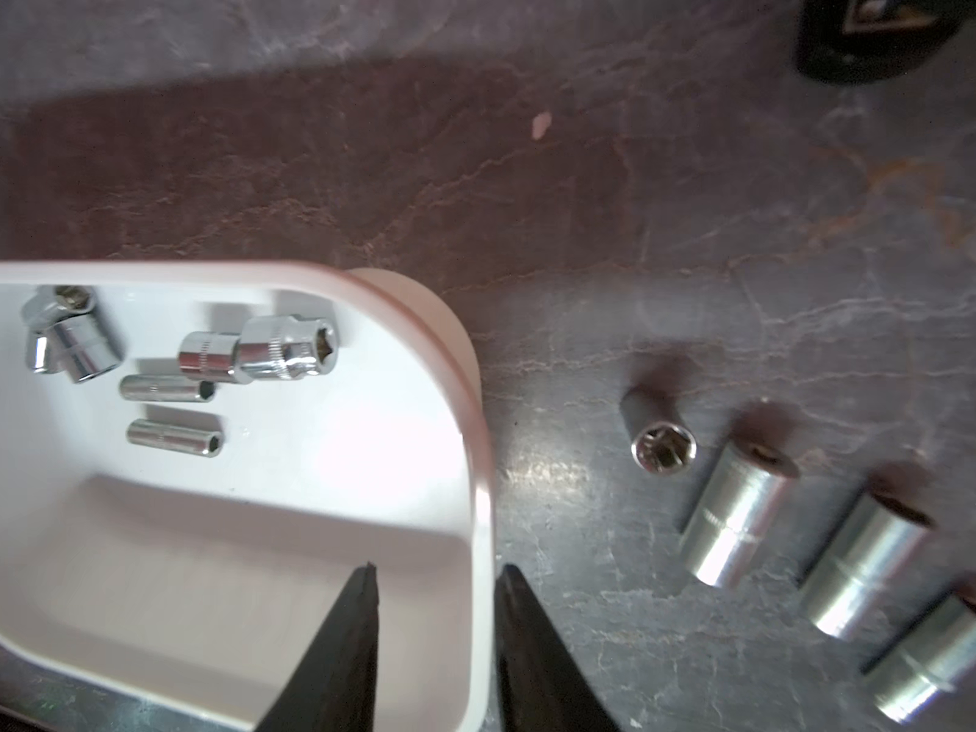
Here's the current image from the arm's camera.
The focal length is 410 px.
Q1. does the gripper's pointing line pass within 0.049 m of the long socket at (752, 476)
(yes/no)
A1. no

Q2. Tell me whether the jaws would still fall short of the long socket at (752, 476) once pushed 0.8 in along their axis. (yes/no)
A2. yes

